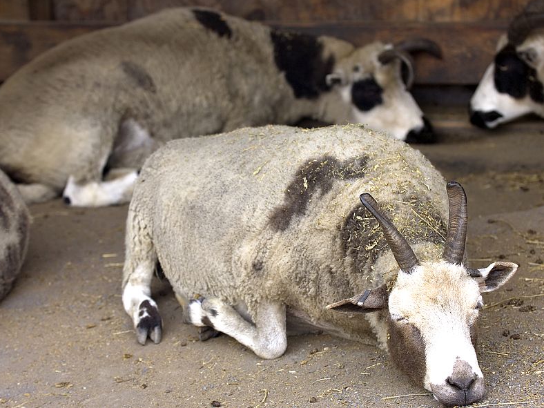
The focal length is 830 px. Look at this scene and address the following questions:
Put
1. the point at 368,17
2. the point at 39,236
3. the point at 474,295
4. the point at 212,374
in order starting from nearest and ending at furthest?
the point at 474,295 → the point at 212,374 → the point at 39,236 → the point at 368,17

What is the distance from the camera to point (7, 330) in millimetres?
4533

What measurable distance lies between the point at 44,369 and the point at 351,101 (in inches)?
196

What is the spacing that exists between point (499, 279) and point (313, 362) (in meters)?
0.93

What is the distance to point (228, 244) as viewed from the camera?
409 cm

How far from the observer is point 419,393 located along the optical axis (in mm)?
3266

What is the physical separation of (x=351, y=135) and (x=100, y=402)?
5.62 ft

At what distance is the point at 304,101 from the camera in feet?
27.3

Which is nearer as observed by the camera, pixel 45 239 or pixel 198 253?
pixel 198 253

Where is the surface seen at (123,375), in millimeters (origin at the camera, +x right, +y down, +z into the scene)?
(-692, 803, 3876)

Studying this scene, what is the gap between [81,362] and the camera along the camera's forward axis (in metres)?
4.06

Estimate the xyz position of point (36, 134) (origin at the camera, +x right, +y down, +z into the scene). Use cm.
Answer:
(-196, -58, 691)

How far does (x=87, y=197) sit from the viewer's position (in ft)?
22.5

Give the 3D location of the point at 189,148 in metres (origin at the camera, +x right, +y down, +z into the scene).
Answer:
(-0.47, -0.32, 4.73)

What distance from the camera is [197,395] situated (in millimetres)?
3576

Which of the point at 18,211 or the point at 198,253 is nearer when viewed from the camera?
the point at 198,253

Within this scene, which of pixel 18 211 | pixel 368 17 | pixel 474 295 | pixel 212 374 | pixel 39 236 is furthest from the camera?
pixel 368 17

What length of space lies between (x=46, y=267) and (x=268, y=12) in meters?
4.10

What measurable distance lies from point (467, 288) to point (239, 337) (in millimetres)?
1249

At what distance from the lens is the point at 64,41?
7.99 m

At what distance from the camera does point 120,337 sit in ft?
14.2

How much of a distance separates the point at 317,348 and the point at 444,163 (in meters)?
3.85

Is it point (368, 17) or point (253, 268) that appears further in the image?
point (368, 17)
